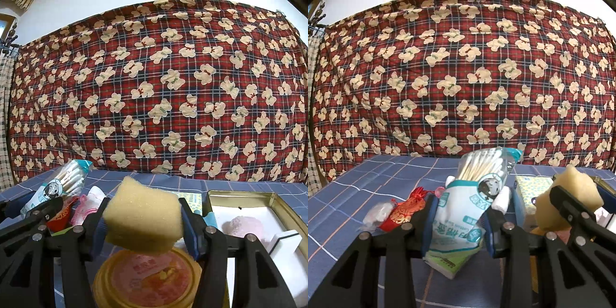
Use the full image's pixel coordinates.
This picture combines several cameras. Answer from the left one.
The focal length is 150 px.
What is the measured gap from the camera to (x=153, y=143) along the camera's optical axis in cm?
48.7

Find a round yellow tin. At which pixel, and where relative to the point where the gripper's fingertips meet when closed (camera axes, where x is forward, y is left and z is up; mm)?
[146,280], offset (-29, -4, -71)

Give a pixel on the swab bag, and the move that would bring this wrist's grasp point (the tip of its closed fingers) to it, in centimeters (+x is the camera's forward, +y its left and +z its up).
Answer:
[63,182], offset (-0.2, 8.3, 1.6)

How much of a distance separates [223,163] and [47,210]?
515 mm

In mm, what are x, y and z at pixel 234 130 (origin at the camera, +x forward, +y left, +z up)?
(445, -280, 84)

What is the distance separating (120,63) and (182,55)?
0.710ft

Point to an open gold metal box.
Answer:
[284,206]

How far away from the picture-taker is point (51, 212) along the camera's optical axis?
0.338ft

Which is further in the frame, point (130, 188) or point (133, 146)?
point (133, 146)

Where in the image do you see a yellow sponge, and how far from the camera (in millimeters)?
(144, 225), 89 millimeters

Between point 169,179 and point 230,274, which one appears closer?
point 230,274

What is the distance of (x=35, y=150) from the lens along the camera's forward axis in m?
0.60

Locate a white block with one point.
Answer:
[284,242]

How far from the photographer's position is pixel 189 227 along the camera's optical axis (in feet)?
0.27

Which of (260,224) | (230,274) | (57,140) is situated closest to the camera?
(230,274)

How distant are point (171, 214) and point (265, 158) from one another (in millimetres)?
546

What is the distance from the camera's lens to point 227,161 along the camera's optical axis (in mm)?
476

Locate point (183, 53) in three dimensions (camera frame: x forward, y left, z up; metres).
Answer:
(0.400, -0.106, 0.341)

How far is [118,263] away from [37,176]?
536 mm

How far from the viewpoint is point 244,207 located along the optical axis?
28.3cm

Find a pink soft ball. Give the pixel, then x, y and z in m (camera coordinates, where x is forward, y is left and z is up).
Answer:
(243, 227), at (0.176, -0.145, -0.113)

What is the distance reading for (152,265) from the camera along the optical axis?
4.52 inches

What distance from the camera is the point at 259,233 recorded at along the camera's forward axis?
0.16 m
